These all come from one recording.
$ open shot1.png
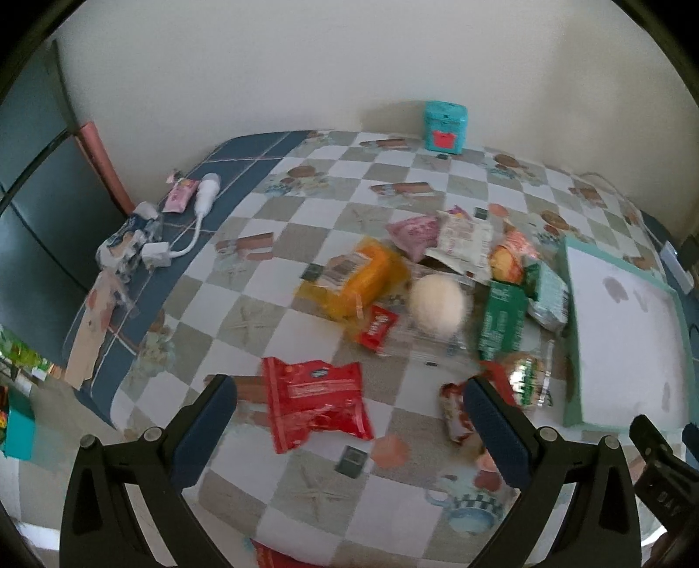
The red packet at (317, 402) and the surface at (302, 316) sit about 11.0 cm from each other.
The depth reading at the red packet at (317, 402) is 18.0 cm.
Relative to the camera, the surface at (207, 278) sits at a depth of 31.9 cm.
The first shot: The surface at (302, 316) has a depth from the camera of 27.1 cm.
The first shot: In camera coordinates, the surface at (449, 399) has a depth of 19.0 cm.
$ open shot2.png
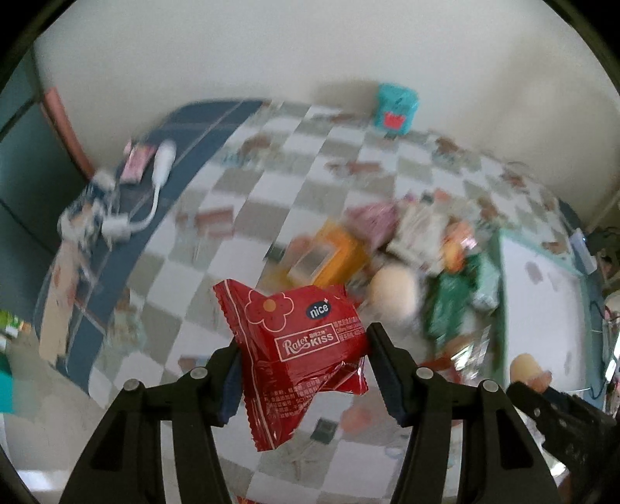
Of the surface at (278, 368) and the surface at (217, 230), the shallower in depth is the surface at (278, 368).
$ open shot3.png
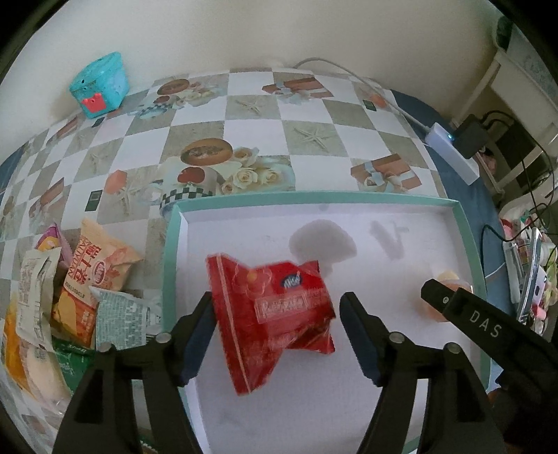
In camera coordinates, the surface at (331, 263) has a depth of 16.6 cm.
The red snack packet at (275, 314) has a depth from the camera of 10.1 cm.
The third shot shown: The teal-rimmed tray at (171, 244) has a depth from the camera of 13.2 cm.
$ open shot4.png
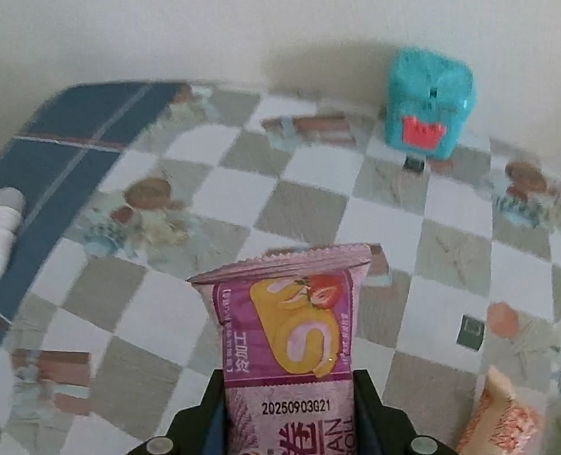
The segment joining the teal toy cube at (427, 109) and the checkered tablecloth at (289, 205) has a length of 15.2 cm.
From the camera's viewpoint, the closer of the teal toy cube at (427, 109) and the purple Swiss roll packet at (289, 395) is the purple Swiss roll packet.
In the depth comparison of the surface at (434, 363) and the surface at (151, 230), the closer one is the surface at (434, 363).
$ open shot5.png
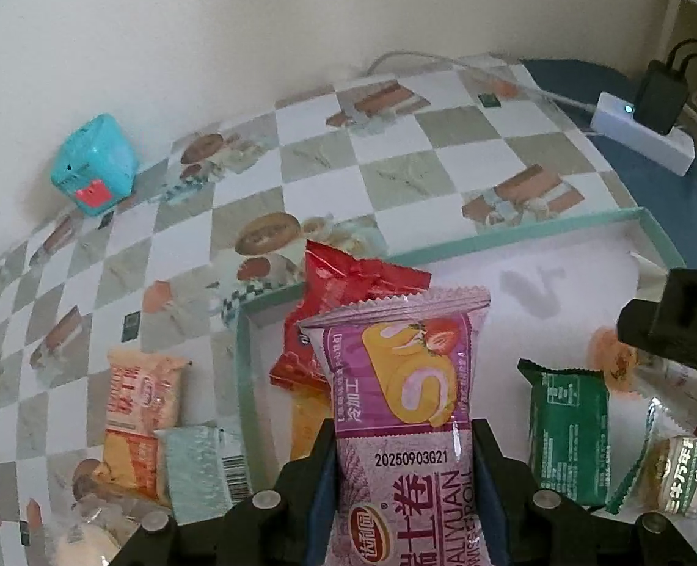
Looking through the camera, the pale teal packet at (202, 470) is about 17.0 cm away.
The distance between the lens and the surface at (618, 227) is 22.1 cm.
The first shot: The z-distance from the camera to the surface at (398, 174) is 39.7 cm.
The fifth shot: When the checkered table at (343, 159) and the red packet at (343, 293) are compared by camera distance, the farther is the checkered table.
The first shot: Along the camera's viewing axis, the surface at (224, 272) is 32.0 cm out.
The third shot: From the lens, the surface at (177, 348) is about 6.9 cm away.
